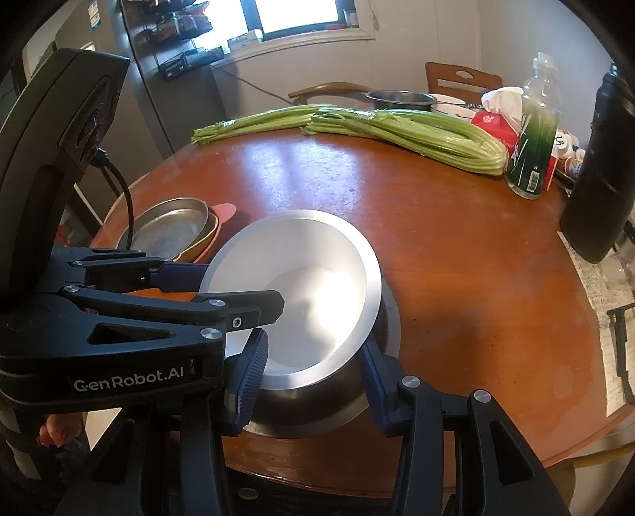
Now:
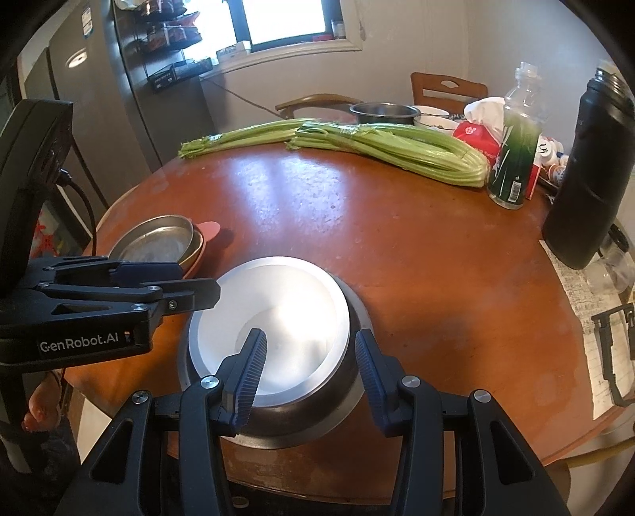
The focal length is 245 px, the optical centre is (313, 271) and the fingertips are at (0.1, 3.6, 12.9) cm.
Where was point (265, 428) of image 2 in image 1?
[280, 416]
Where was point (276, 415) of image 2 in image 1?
[292, 402]
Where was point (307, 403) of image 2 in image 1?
[327, 386]
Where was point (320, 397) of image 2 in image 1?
[341, 382]
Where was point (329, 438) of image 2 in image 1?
[350, 427]
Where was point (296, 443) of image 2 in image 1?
[313, 433]
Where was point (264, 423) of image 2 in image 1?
[279, 410]
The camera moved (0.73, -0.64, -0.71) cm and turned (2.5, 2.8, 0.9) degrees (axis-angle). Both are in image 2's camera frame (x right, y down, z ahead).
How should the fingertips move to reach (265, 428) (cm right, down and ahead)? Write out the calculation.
Same point in image 1: (280, 416)
Lens distortion: too large to triangulate
Depth by eye ≈ 12.3 cm
Right of the camera ≈ -2.9 cm
Down from the camera ≈ 9.4 cm
Offset = (right, down, depth) − fingertips = (-2.9, 9.4, 12.3) − (0.1, 3.6, 12.9) = (-3.0, 5.8, -0.6) cm
Between the fingers? no
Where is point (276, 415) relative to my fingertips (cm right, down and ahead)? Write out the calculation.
Same point in image 1: (292, 402)
Lens distortion: too large to triangulate
Depth by eye ≈ 12.6 cm
Right of the camera ≈ -2.2 cm
Down from the camera ≈ 8.6 cm
Offset = (right, down, depth) − fingertips = (-2.2, 8.6, 12.6) − (0.1, 3.6, 12.9) = (-2.3, 5.0, -0.3) cm
Between the fingers? no
